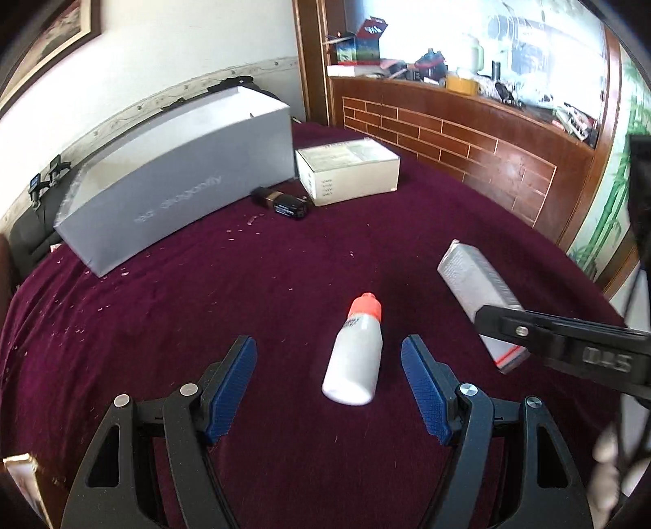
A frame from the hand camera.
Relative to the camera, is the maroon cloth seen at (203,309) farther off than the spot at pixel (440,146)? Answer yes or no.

no

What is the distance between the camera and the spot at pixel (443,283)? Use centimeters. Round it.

The spot at pixel (443,283) sits 18 centimeters from the camera.

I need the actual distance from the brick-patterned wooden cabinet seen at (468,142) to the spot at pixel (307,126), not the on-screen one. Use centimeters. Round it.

Straight-line distance, the brick-patterned wooden cabinet seen at (468,142) to the spot at pixel (307,126): 52 centimeters.

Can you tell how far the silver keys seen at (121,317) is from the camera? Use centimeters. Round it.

I can't tell, because I don't see any silver keys.

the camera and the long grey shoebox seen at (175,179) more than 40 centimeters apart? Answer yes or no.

no

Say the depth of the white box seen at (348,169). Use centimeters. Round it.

The white box seen at (348,169) sits 24 centimeters from the camera.

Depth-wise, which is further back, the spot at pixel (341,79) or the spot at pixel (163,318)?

Of the pair the spot at pixel (341,79) and the spot at pixel (163,318), the one farther out is the spot at pixel (341,79).

